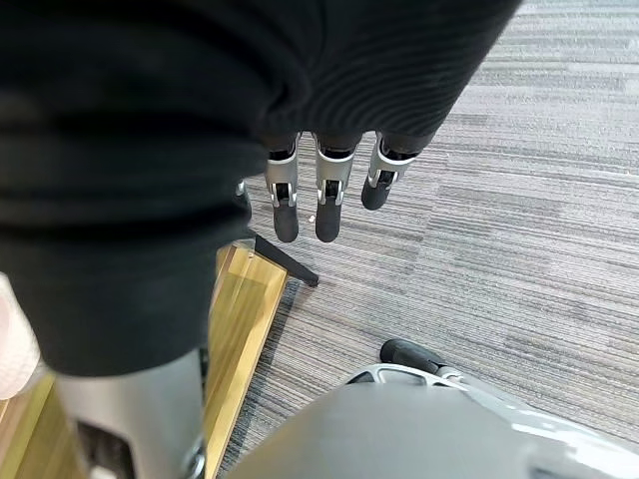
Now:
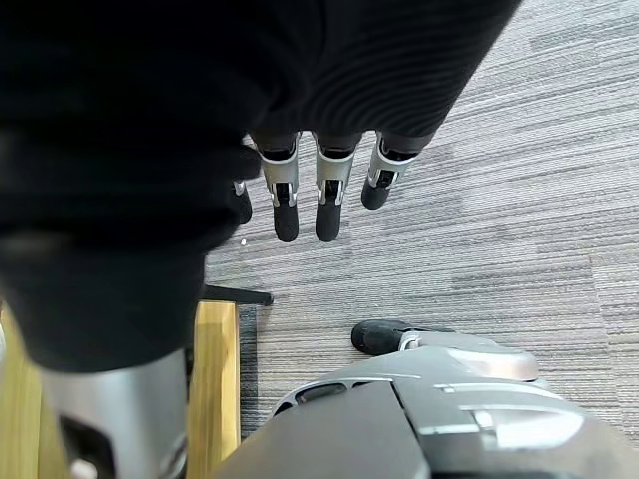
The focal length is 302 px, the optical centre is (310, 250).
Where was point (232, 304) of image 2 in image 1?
[283, 272]
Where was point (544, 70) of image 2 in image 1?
out of view
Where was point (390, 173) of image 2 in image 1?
on the gripper
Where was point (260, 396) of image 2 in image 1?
[272, 365]
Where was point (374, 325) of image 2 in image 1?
[409, 348]
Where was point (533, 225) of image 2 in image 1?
[614, 316]
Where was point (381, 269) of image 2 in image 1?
[437, 297]
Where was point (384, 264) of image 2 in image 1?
[442, 294]
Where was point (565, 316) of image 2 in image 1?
[609, 419]
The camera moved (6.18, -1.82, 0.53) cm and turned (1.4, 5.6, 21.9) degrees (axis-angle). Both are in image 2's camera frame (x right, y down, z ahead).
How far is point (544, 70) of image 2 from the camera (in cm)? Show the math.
Match in image 1: out of view, so can't triangulate
Depth by eye: about 51.3 cm
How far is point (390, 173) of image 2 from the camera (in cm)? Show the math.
Match in image 1: it moves with the camera, so can't triangulate
Depth by eye: about 13.6 cm
